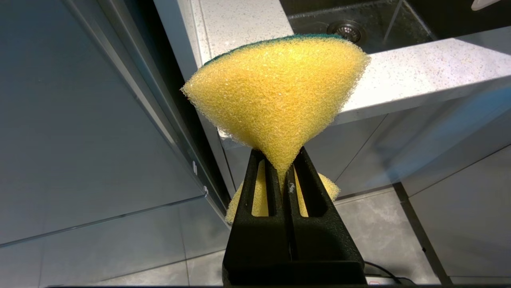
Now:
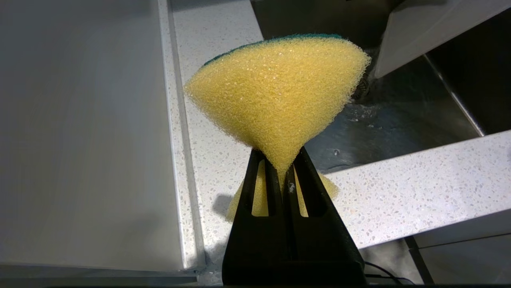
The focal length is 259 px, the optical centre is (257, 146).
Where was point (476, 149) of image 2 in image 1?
[440, 47]
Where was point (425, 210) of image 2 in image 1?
[397, 86]
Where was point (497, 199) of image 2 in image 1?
[454, 79]
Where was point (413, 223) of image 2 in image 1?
[387, 94]
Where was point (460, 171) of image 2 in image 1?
[427, 61]
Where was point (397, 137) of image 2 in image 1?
hidden
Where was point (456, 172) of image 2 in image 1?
[423, 62]
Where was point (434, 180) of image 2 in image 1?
[405, 67]
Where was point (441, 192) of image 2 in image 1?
[411, 75]
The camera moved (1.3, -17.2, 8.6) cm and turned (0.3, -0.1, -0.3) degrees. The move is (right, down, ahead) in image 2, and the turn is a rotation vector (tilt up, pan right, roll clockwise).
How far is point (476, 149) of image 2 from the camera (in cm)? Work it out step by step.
Same point in image 1: (440, 47)
Lens distortion: small
Without the rotation = (440, 47) rotated by (-0.3, 0.1, 0.3) degrees = (441, 49)
Disparity in y = 49 - 149 = -100 px
Pixels from centre = 49 - 146 = -97 px
Depth = (focal length × move down - pixels from centre × move ahead) / disparity = (259 × (-17.2) - (-97) × 8.6) / (-100) = (-4454.8 - (-834.2)) / (-100) = -3620.6 / (-100) = 36.2 cm
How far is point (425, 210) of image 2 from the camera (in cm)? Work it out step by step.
Same point in image 1: (397, 86)
Lens distortion: small
Without the rotation = (397, 86) rotated by (-0.3, 0.1, 0.3) degrees = (398, 88)
Disparity in y = 88 - 210 = -122 px
Pixels from centre = 88 - 146 = -58 px
Depth = (focal length × move down - pixels from centre × move ahead) / disparity = (259 × (-17.2) - (-58) × 8.6) / (-122) = (-4454.8 - (-498.8)) / (-122) = -3956 / (-122) = 32.4 cm
